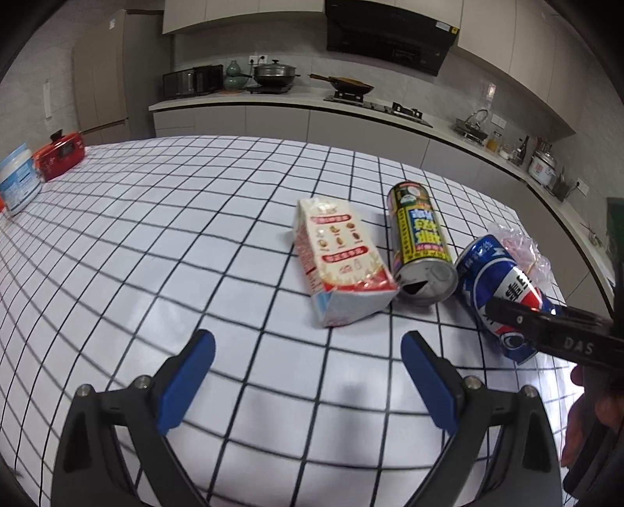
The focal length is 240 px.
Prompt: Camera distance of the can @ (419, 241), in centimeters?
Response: about 17.1 centimeters

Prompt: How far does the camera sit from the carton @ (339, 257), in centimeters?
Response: about 17.7 centimeters

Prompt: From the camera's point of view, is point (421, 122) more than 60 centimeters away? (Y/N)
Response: Y

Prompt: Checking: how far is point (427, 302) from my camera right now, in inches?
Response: about 7.2 inches

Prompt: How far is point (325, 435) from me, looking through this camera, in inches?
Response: about 4.5 inches

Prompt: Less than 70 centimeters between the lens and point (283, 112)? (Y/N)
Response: N

